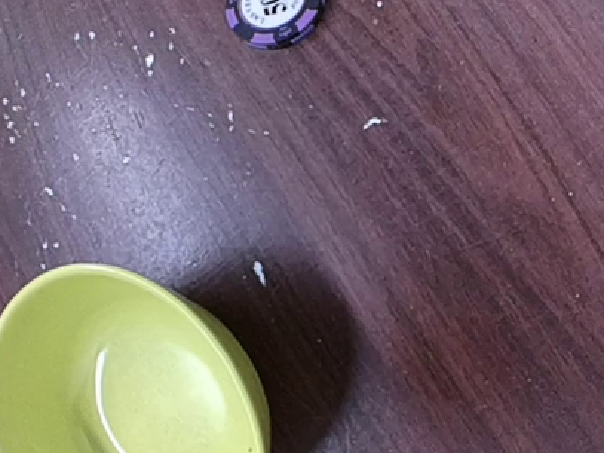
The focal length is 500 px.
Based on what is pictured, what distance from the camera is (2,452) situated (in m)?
0.155

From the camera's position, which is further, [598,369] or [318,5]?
[318,5]

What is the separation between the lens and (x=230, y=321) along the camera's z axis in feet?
0.619

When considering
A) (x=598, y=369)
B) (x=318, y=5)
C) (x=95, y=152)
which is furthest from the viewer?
(x=95, y=152)

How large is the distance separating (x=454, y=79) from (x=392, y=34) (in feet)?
0.097

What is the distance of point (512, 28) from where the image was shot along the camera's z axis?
168 mm

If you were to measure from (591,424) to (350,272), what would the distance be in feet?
0.350

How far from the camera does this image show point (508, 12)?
16.9 centimetres

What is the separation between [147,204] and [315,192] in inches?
2.78

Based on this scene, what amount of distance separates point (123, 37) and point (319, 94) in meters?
0.099

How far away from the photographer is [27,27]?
9.01 inches

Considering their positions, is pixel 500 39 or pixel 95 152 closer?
pixel 500 39

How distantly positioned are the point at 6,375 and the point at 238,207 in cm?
11.0

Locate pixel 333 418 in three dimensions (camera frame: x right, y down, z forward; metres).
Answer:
(0.011, 0.071, 0.177)

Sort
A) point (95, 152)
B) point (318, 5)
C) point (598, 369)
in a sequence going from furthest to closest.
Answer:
1. point (95, 152)
2. point (318, 5)
3. point (598, 369)

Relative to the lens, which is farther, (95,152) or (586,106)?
(95,152)

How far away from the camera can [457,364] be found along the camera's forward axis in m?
0.167

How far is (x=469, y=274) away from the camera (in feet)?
0.551

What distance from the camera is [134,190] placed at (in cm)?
20.3

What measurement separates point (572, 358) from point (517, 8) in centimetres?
13.3

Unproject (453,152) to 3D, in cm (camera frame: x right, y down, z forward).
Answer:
(5.3, -2.7, 17.2)

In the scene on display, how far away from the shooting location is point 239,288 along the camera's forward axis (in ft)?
0.619

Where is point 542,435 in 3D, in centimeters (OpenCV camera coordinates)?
(8.6, 7.6, 15.7)
